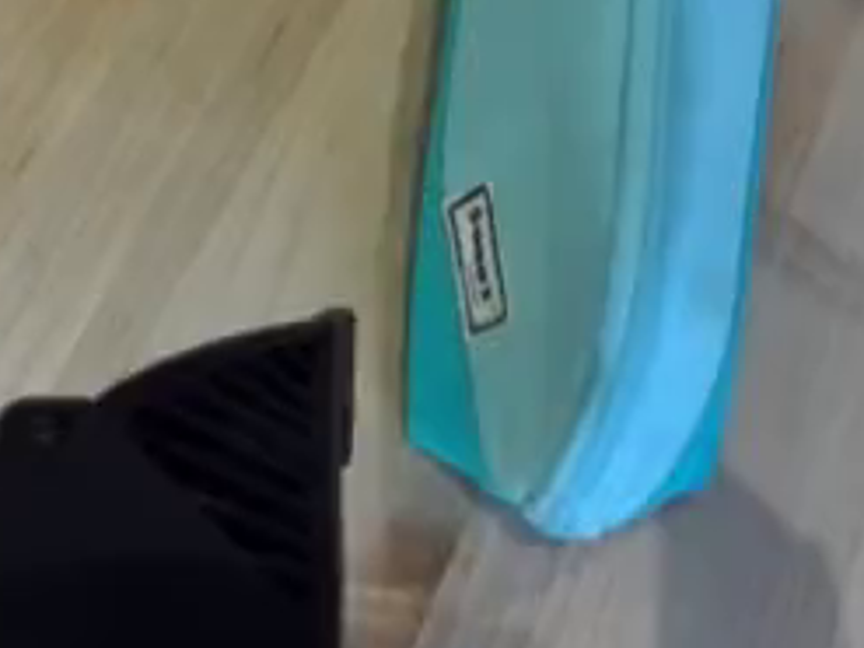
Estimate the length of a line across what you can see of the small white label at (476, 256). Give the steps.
Actual size ≈ 3.3 cm
Edges: (466, 192), (488, 327)
Size in pixels = √((488 − 466)² + (327 − 192)²) = 137 px
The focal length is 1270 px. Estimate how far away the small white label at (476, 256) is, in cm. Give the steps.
Distance = focal length × actual size ÷ size in pixels = 1270 × 3.3 ÷ 137 = 30.6 cm
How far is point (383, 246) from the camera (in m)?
0.332
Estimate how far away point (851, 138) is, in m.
0.359
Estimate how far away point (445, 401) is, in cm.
30.1
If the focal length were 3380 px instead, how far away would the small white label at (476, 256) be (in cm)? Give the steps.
Distance = focal length × actual size ÷ size in pixels = 3380 × 3.3 ÷ 137 = 81.4 cm
